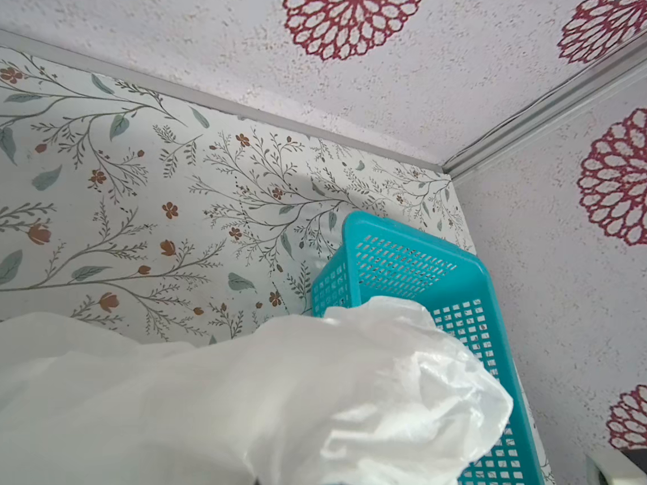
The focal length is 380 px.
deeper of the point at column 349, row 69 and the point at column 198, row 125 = The point at column 349, row 69.
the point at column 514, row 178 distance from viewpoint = 79.4 cm.
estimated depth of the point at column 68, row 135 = 33.2 cm.
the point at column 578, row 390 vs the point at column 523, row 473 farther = The point at column 578, row 390.
